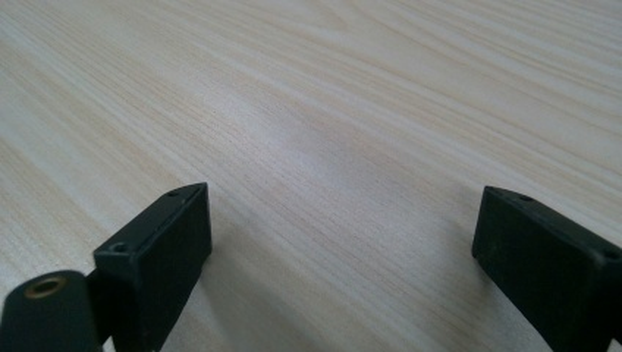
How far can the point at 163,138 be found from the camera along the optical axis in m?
0.123

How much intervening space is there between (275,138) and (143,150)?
0.164 ft

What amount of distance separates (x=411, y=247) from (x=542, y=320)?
4.2 cm

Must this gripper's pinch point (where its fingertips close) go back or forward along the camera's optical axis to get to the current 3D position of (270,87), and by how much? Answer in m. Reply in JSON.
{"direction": "forward", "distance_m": 0.023}

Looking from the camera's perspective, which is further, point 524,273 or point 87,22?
point 87,22

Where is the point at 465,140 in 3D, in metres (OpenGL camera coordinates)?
(0.060, 0.014, -0.122)

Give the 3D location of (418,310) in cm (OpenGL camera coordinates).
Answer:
(3.2, -4.0, -9.4)

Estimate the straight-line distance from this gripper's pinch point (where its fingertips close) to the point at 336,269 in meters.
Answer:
0.026

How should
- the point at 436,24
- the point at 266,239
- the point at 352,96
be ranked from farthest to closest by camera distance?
the point at 436,24 > the point at 352,96 > the point at 266,239

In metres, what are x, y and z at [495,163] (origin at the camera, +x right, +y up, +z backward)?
(0.068, 0.004, -0.117)

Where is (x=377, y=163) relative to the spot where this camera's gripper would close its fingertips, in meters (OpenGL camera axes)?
(0.016, 0.011, -0.005)

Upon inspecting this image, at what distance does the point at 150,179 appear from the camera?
0.375ft

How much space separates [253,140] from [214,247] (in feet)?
0.139

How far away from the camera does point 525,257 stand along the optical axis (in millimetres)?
68

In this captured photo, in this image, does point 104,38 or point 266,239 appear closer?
point 266,239

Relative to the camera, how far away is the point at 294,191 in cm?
11.2

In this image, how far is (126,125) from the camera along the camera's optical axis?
0.126 m

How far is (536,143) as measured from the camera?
121 millimetres

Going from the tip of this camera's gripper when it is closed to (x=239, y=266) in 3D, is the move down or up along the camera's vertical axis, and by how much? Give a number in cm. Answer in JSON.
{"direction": "down", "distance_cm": 2.2}

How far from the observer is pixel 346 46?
0.483 ft

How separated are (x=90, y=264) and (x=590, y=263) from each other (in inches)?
4.99

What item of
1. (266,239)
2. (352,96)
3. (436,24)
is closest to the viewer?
(266,239)

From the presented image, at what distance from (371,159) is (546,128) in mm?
72

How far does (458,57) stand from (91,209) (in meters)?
0.160

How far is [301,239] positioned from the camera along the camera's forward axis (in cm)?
10.4

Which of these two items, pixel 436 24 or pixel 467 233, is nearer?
pixel 467 233

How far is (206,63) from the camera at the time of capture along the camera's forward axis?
0.142 m
